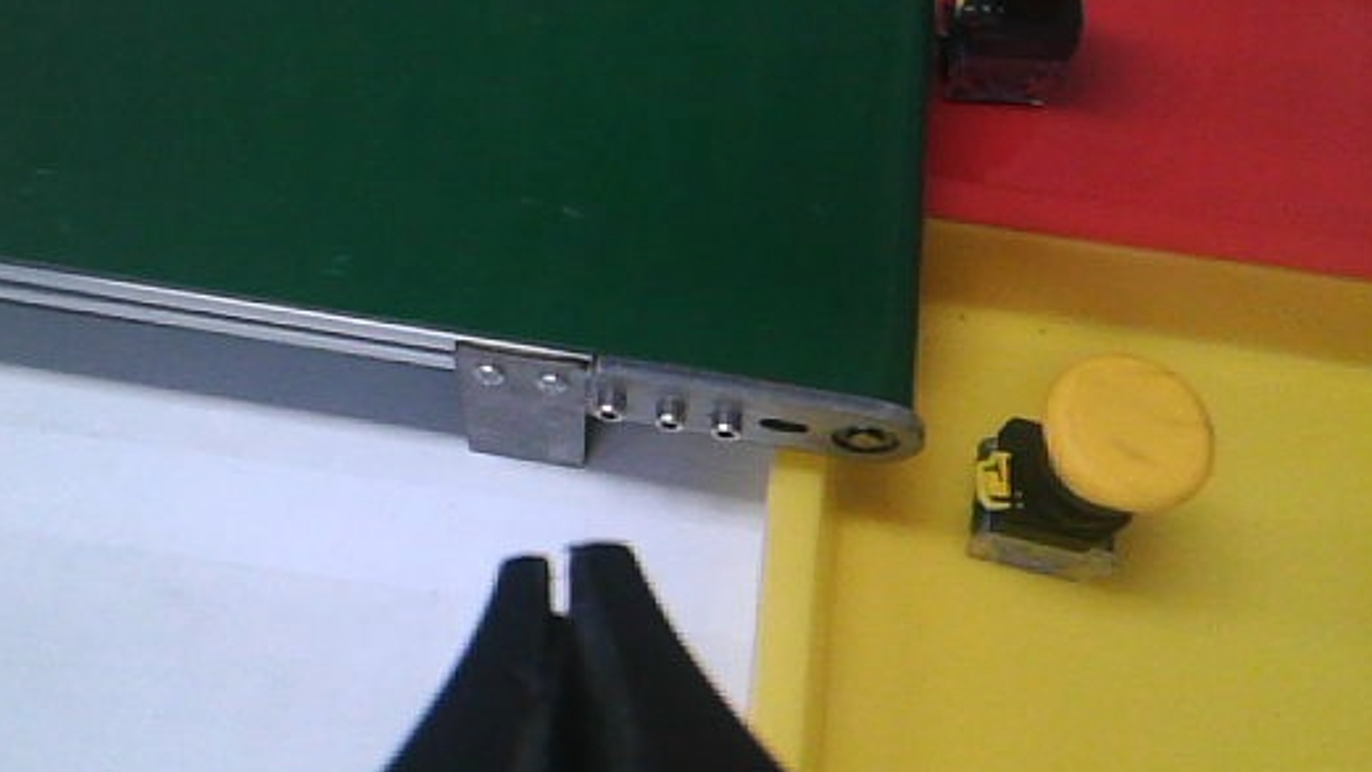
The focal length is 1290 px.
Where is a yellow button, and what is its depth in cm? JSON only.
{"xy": [1128, 433], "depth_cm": 29.6}
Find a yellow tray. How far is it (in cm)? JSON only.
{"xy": [1146, 762], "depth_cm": 33.4}
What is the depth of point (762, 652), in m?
0.322
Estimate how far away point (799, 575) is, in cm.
32.9
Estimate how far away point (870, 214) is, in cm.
32.9
